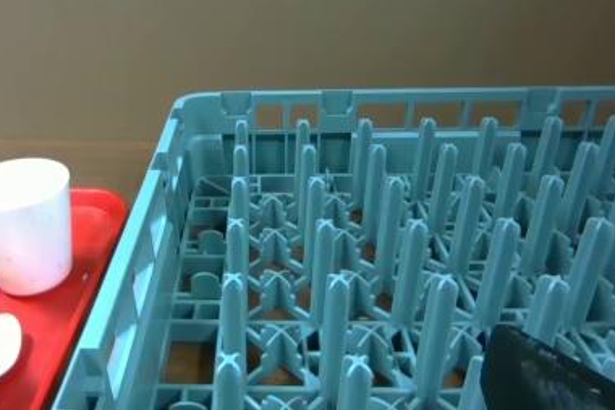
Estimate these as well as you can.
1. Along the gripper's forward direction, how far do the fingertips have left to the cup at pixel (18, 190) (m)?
0.257 m
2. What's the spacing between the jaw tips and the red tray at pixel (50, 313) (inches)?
12.2 in
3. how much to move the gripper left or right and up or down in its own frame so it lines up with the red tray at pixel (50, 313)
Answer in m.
0.128 m to the left / 0.182 m down
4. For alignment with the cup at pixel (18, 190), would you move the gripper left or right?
Left
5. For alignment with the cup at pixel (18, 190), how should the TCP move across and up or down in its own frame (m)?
0.154 m to the left / 0.107 m down
